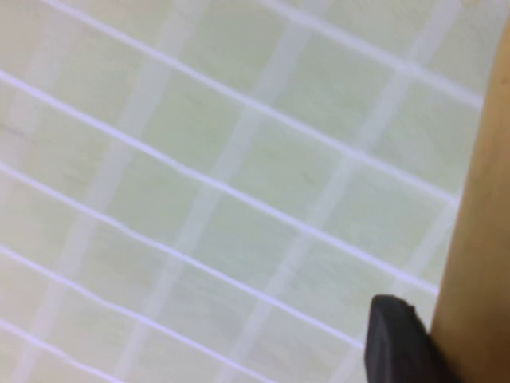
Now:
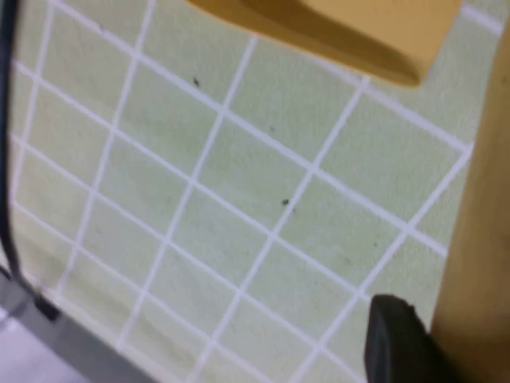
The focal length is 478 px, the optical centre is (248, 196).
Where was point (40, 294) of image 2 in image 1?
out of view
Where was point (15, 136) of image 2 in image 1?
out of view
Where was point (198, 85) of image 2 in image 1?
out of view
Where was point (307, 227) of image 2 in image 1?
[30, 150]
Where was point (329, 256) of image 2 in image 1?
[56, 178]
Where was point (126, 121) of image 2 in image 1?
out of view
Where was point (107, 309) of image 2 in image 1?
out of view
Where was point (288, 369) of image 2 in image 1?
[40, 319]
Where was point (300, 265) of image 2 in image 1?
[31, 194]
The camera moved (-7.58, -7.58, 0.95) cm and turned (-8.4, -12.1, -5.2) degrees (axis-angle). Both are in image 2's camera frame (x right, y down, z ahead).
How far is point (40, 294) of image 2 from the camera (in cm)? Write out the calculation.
In image 1: out of view, so can't triangulate
Depth by eye ≈ 30.7 cm
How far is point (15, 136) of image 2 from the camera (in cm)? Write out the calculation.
In image 1: out of view, so can't triangulate
Depth by eye ≈ 26.5 cm
